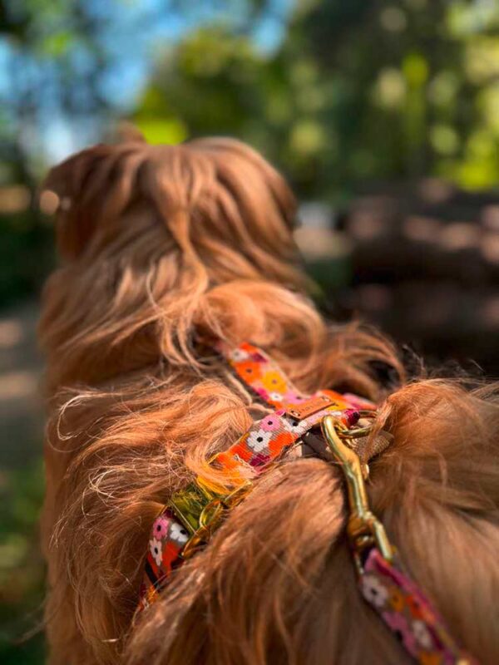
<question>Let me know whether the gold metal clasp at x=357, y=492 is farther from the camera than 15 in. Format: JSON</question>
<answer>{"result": true}</answer>
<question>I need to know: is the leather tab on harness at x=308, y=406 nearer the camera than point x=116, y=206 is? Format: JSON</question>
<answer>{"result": true}</answer>
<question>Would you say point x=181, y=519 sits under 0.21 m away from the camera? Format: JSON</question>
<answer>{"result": false}</answer>
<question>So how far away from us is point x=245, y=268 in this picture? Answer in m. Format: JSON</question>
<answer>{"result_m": 0.722}</answer>
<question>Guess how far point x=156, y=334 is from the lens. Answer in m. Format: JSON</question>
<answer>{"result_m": 0.664}</answer>
